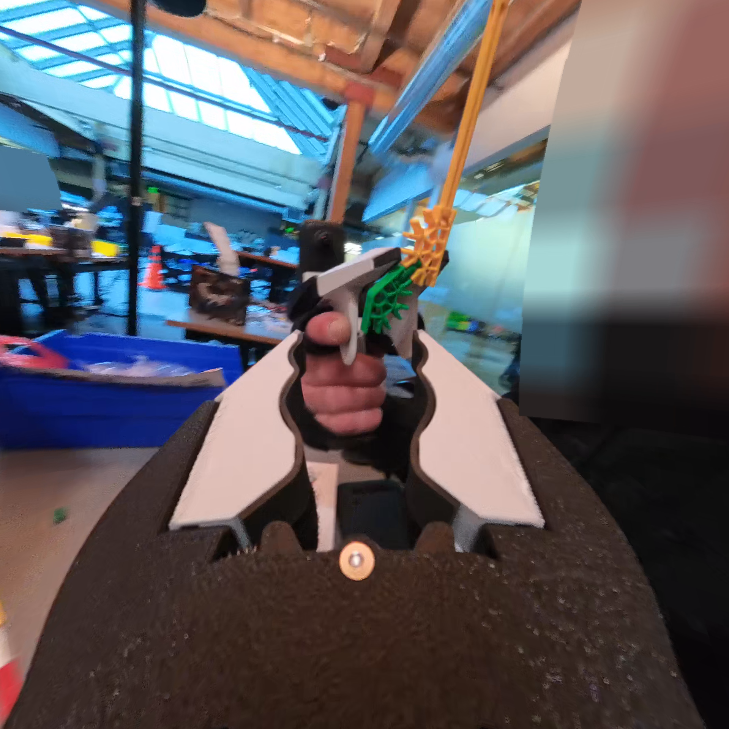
Comparing how far pixel (518, 226) and pixel (439, 170) are from the camera, the farther is pixel (439, 170).
Of pixel (10, 299) and pixel (309, 72), the lower depth value goes to pixel (10, 299).
Judging by eye, pixel (84, 271) is eight feet from the camera.
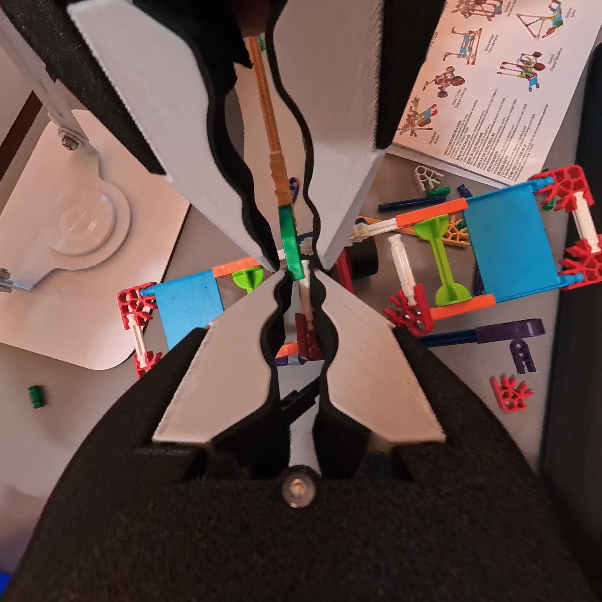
Comparing how far pixel (111, 387) and pixel (598, 520) are from the camera, the farther is pixel (111, 387).
Of pixel (28, 207) and pixel (93, 592), the lower depth value goes to pixel (93, 592).
Judging by eye, pixel (135, 197) is one foot from the camera.
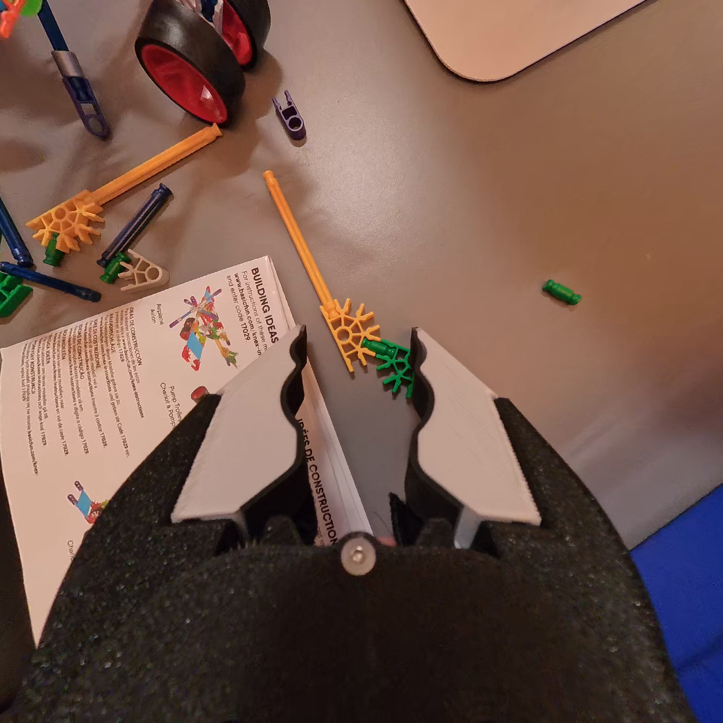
Of pixel (33, 458) and pixel (88, 38), the lower depth value goes to pixel (33, 458).
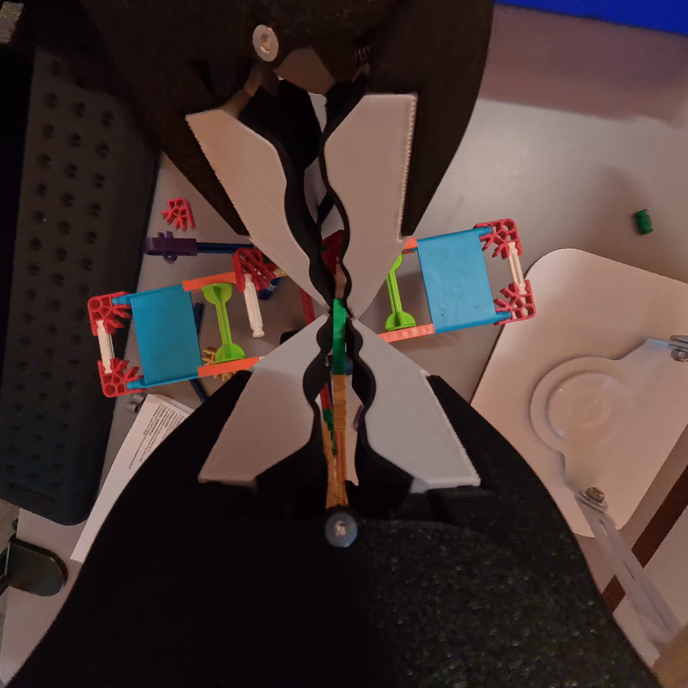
Of pixel (41, 610) and pixel (40, 278), the lower depth value goes to pixel (40, 278).
